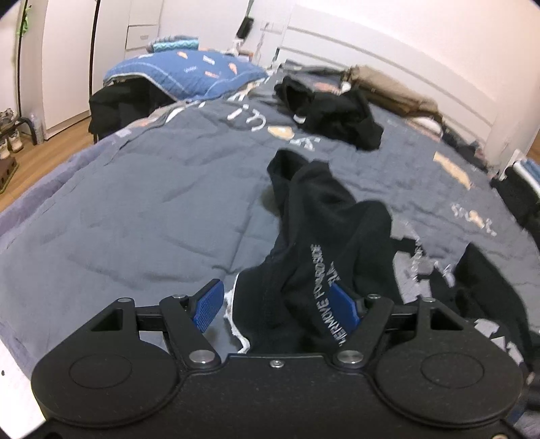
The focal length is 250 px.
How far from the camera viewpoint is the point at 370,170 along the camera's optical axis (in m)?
0.509

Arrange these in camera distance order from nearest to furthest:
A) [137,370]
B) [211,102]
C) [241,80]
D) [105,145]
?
[137,370]
[105,145]
[211,102]
[241,80]

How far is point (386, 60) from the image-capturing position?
1357mm

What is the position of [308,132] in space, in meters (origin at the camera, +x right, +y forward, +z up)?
(0.073, 0.559, 0.209)

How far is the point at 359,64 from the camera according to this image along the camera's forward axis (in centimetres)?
142.1

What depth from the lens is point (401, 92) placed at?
1207 mm

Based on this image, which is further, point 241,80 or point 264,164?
point 241,80

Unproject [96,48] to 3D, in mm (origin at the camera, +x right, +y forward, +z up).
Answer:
(-1199, 1043, 1161)

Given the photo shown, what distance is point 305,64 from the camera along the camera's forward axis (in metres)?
1.503

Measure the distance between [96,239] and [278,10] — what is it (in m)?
1.936

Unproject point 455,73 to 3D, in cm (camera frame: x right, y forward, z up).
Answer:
(130.2, 125.2, 108.7)

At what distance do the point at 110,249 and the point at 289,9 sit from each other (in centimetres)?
192.5

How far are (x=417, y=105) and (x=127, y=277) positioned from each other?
1.613m

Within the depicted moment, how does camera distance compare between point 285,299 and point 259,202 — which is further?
point 259,202

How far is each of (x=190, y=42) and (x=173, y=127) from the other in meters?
0.689

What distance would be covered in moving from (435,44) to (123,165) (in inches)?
79.02

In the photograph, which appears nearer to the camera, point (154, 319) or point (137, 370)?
point (137, 370)

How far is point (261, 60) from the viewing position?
162.1 cm

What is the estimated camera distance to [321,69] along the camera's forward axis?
1389mm

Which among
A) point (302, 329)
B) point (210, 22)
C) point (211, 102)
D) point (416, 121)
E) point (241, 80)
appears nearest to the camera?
point (302, 329)

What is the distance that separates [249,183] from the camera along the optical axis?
355 millimetres

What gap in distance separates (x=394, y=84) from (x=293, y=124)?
1101mm

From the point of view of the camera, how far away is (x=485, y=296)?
26.3 centimetres
